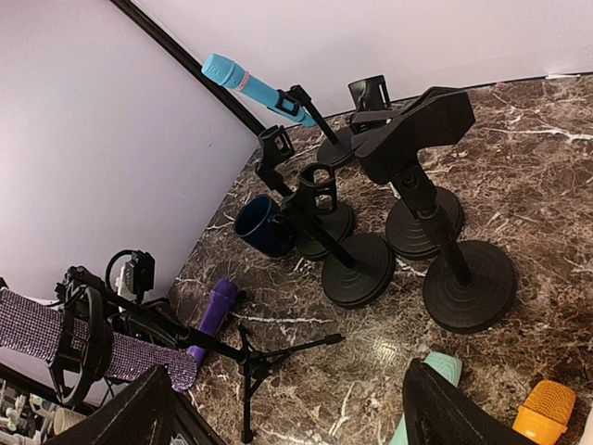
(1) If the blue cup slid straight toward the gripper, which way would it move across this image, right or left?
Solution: Right.
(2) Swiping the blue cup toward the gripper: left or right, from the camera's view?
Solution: Right.
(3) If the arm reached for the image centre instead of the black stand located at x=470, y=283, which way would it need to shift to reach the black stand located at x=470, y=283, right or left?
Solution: Right.
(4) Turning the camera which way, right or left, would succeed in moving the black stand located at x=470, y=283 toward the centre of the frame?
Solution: Right.
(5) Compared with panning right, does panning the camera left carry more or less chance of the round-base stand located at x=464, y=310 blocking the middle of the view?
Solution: Less.
